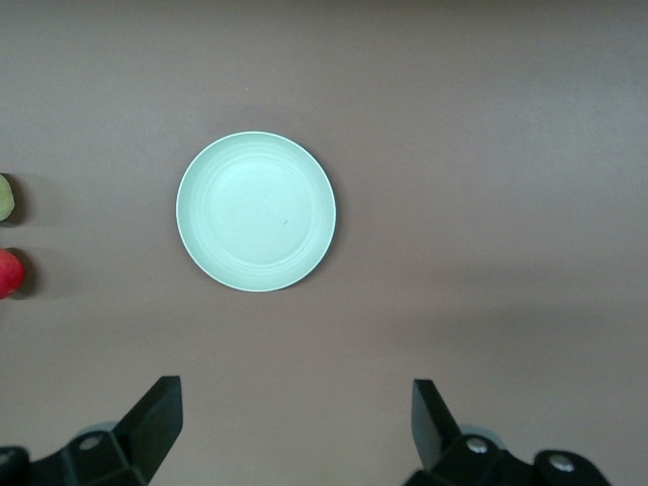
The separation between the fingertips and the green plate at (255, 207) measures 431 millimeters.
